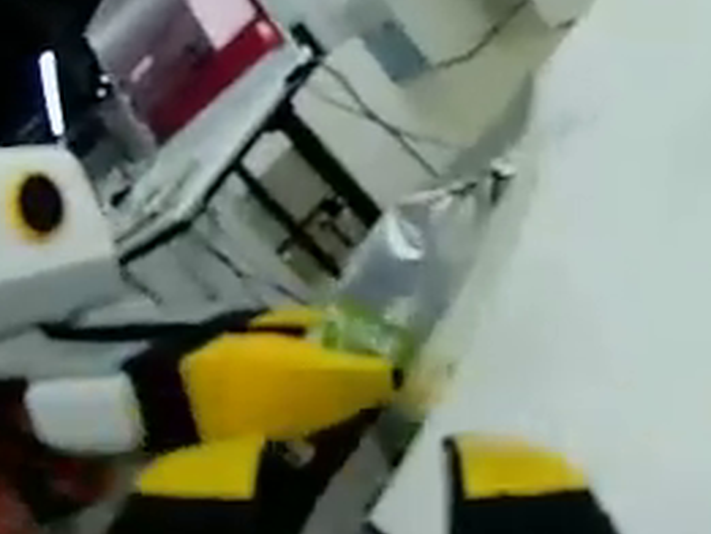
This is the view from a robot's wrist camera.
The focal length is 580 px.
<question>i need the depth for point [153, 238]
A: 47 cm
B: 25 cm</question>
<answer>A</answer>
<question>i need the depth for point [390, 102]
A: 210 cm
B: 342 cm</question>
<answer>A</answer>
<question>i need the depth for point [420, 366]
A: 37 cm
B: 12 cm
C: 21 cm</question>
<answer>B</answer>
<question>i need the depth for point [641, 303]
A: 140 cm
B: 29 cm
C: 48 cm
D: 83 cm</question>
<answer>B</answer>
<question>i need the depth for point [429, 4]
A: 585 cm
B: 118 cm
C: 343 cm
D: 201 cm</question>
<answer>C</answer>
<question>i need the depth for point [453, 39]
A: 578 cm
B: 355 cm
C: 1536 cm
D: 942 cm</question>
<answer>B</answer>
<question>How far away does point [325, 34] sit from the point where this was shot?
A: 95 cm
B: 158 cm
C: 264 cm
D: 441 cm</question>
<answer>D</answer>
